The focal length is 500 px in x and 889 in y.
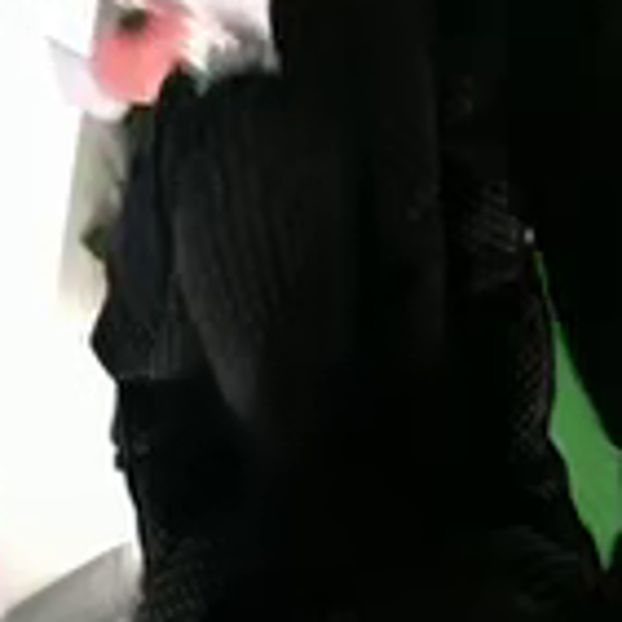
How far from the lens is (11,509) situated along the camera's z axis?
2807 millimetres

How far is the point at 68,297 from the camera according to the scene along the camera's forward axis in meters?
2.816

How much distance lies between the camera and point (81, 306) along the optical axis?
2880 millimetres

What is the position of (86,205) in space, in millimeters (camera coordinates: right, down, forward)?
(-1194, -326, 2812)

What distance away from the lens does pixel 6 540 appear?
2814mm

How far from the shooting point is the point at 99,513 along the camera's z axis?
126.23 inches

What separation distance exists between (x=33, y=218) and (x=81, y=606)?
1.332 metres

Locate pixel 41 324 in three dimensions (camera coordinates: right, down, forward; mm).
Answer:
(-1377, 31, 2759)

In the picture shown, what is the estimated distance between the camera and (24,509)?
9.155ft

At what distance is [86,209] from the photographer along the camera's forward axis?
110.82 inches

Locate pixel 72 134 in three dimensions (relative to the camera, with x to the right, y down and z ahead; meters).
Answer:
(-1.218, -0.519, 2.697)

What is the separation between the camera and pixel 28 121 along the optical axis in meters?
2.758

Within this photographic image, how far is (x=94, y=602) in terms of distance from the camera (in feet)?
10.784
